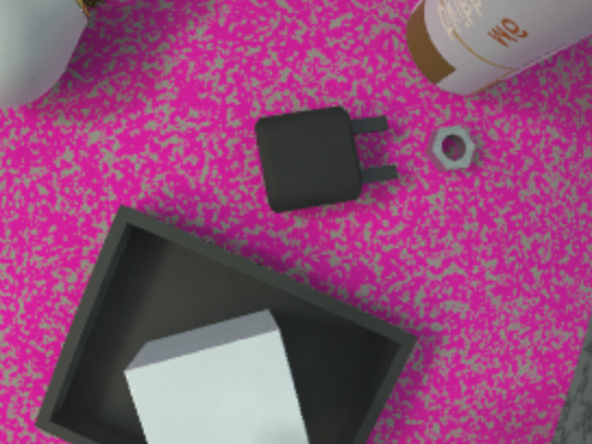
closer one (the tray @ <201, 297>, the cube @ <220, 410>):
the cube
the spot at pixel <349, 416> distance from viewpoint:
24.9cm
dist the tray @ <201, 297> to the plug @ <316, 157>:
7.8cm
